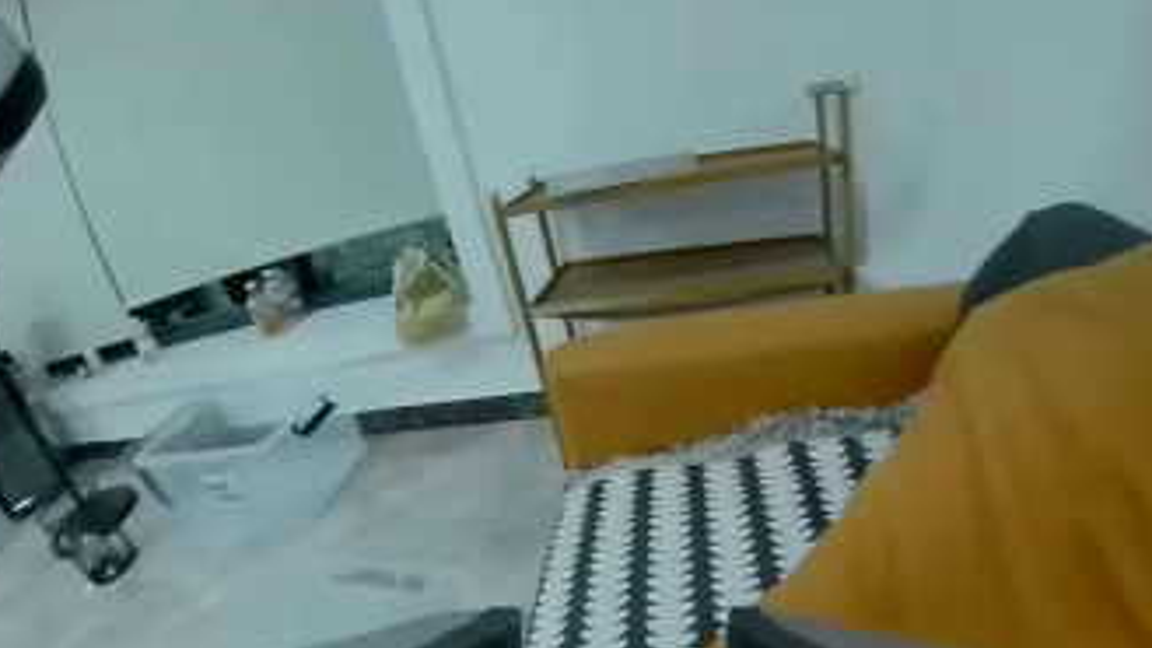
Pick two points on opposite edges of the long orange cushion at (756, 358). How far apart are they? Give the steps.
Real size ≈ 13.3 cm
Edge pixels: (746, 309), (767, 412)
Size in the image = √((767 − 746)² + (412 − 309)²) = 105 px
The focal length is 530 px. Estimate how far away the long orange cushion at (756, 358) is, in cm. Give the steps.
Depth = focal length × real size / size in the image = 530 × 13.3 / 105 = 67.1 cm
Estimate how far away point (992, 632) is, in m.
0.22
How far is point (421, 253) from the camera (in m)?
1.37
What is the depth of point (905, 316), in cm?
59.6
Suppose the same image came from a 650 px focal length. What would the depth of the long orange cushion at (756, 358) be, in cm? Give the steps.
Depth = focal length × real size / size in the image = 650 × 13.3 / 105 = 82.3 cm
